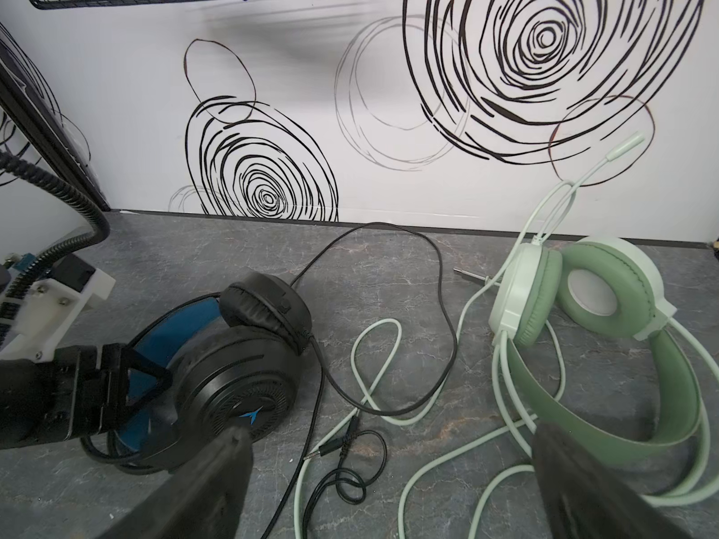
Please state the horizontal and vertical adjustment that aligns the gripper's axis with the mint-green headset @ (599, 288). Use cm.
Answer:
21.6 centimeters right / 6.9 centimeters down
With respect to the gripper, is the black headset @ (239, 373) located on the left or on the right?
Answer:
left
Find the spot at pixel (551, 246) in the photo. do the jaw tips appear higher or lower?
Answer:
lower
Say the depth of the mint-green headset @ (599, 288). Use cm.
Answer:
about 30.7 centimeters
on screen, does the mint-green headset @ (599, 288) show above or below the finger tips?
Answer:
above
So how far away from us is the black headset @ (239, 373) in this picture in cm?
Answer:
about 23.8 centimeters
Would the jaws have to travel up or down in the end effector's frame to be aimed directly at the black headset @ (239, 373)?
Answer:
down
